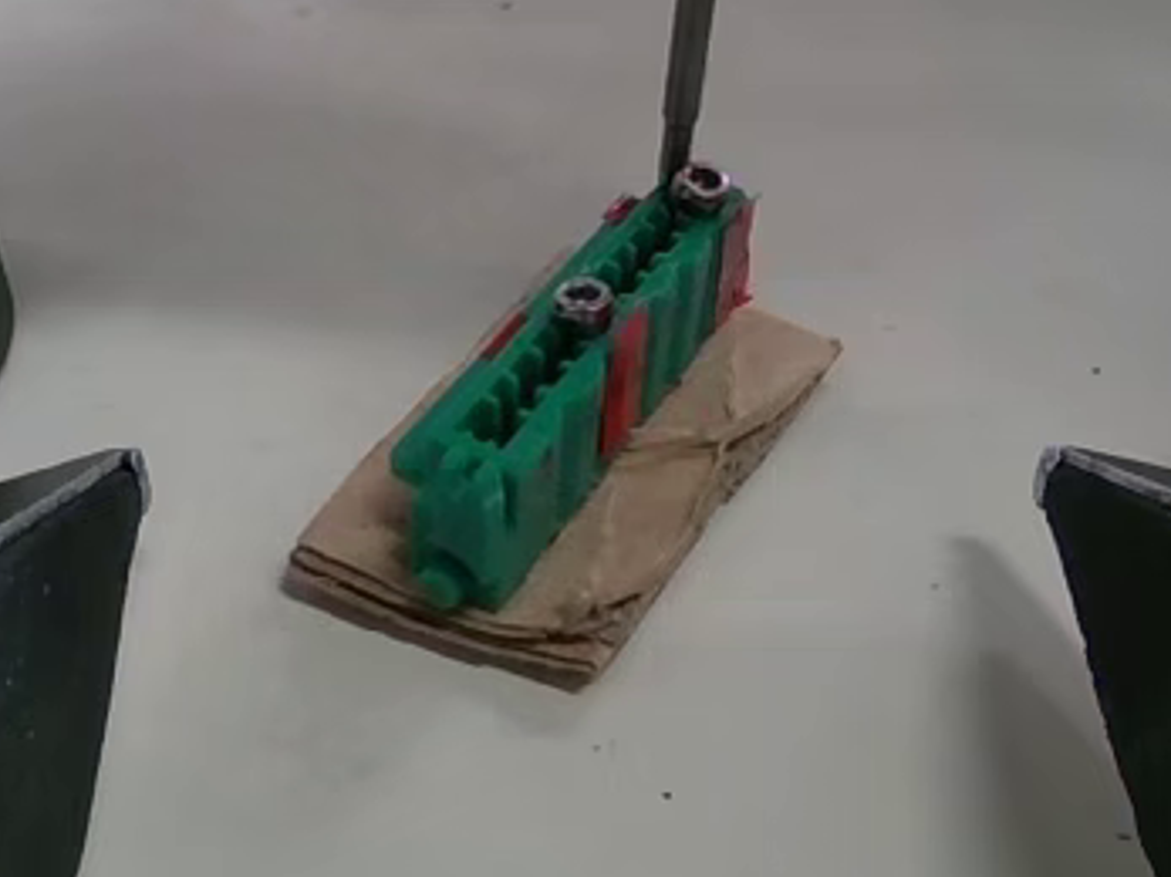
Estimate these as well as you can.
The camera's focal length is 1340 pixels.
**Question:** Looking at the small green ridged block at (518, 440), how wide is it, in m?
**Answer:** 0.014 meters

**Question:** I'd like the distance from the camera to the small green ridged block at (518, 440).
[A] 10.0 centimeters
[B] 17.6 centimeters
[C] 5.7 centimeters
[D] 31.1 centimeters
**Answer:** [A]

